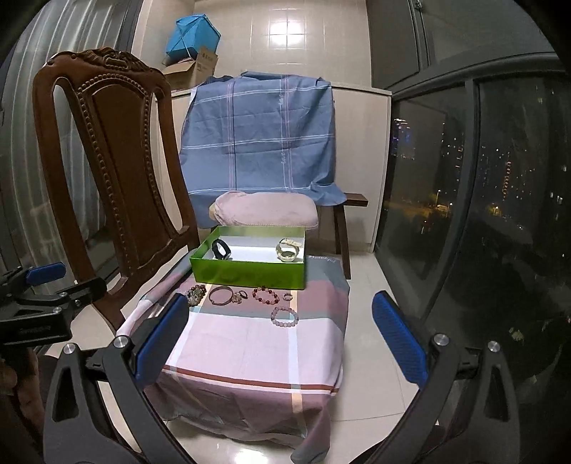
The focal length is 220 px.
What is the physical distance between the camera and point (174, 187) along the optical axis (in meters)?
0.571

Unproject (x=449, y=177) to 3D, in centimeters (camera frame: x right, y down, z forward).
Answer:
(65.6, -21.3, 66.1)

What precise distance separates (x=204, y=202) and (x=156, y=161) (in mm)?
634

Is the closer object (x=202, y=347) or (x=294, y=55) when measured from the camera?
(x=202, y=347)

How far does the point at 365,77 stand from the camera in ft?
4.421

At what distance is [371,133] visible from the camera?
117.6 centimetres

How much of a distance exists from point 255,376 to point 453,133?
97.2 cm

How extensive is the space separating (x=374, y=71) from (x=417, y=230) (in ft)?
4.130

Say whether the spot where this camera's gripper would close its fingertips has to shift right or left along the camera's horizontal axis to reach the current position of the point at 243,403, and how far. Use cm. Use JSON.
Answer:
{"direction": "left", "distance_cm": 6.4}

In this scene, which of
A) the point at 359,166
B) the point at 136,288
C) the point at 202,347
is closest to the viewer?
the point at 202,347

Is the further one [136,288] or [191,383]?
[136,288]

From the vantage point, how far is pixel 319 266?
1.922ft

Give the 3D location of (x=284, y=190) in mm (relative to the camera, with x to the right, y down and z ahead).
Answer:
(13, -238, 1253)

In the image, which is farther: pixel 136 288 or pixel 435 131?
pixel 435 131

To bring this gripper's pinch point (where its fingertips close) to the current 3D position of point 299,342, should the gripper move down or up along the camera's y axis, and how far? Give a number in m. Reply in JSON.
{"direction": "down", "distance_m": 0.162}

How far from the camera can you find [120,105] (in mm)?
325

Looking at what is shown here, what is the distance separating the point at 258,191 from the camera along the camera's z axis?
1234 mm

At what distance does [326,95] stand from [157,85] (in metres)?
0.975

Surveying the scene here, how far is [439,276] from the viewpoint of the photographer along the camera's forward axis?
0.671 metres

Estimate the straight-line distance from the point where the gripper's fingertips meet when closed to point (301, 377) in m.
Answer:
0.255

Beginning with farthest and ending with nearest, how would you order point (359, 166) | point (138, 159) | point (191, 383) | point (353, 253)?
point (353, 253), point (359, 166), point (138, 159), point (191, 383)

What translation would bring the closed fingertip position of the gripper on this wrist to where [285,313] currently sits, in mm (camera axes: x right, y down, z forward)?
(6, 131, 304)

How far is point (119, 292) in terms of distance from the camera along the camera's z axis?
332 mm

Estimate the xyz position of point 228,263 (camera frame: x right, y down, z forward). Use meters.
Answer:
(-0.121, 0.072, 0.488)

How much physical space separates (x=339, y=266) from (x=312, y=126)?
0.910 metres

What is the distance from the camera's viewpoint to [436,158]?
2.424 feet

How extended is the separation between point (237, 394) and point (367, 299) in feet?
3.151
